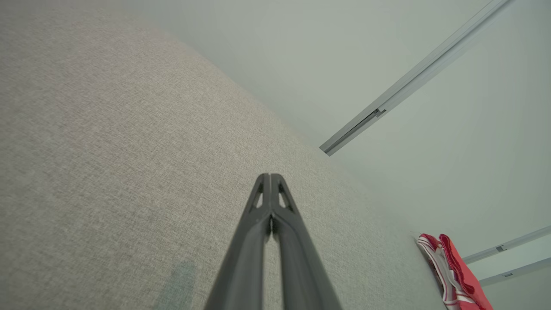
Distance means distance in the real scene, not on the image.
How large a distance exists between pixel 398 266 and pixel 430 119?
56.8cm

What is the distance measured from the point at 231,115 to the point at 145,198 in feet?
0.602

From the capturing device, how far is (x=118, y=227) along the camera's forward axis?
14.1 centimetres

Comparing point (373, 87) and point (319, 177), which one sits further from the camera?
point (373, 87)

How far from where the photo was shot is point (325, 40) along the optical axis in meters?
0.603

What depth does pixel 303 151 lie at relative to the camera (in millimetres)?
393

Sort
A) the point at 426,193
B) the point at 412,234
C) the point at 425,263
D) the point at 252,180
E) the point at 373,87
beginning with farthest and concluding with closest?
1. the point at 426,193
2. the point at 373,87
3. the point at 412,234
4. the point at 425,263
5. the point at 252,180

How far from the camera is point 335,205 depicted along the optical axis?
336 mm

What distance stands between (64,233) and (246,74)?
653 mm

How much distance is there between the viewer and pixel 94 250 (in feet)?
0.415

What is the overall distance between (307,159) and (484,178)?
86.9 centimetres

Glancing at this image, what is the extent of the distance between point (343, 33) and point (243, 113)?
44.8 centimetres

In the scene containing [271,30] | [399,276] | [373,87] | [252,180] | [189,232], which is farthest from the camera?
[373,87]

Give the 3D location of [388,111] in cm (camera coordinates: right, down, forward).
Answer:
(37.8, -17.8, 70.6)

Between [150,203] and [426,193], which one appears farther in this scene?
[426,193]

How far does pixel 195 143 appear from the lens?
0.228 m

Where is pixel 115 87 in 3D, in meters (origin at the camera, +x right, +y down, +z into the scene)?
(-0.161, -0.077, 0.207)

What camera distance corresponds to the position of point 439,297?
40.3cm

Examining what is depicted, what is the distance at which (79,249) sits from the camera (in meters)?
0.123

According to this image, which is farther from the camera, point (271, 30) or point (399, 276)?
point (271, 30)

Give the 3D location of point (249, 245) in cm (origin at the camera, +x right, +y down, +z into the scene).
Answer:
(-0.8, 2.5, 6.5)

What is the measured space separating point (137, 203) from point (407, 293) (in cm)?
38.9

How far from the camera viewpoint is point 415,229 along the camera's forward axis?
1.007m
